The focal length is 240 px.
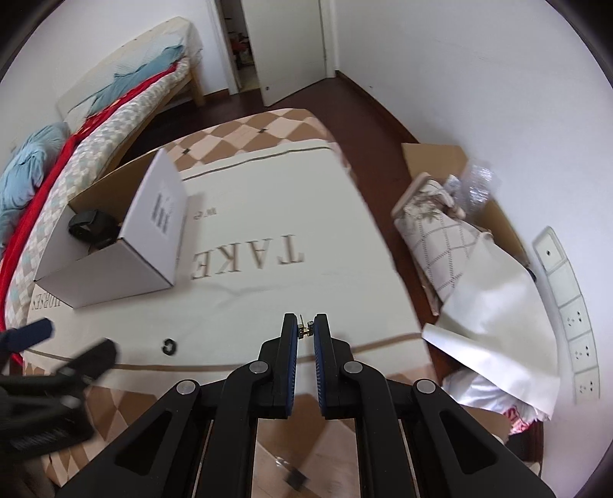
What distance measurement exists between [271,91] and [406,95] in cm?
91.9

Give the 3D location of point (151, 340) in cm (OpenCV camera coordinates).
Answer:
(-12.8, 6.7, 15.8)

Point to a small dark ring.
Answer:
(169, 346)

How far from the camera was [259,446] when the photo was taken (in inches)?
4.54

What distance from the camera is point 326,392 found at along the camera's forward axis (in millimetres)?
67

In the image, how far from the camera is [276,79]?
1.256m

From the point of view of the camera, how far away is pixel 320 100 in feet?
4.396

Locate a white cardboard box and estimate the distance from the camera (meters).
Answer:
(115,268), 0.142 meters

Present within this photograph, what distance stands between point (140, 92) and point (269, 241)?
4.310ft

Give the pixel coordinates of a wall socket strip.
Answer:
[567, 307]

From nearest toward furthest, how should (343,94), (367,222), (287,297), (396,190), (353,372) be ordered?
(353,372) < (287,297) < (367,222) < (396,190) < (343,94)

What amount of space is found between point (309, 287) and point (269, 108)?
5.213ft

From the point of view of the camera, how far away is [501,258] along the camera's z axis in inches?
16.72

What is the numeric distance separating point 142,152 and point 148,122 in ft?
2.276

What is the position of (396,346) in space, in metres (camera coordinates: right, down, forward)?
(0.062, 0.058, 0.143)

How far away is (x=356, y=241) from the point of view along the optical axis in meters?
0.189

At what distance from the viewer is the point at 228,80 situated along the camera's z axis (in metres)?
1.517

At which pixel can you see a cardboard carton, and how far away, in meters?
[436,160], 0.562 meters

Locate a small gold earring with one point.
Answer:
(305, 330)

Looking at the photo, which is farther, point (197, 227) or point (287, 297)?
point (197, 227)

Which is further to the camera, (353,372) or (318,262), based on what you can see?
(318,262)

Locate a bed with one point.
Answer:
[96, 126]

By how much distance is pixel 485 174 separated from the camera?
0.467 meters
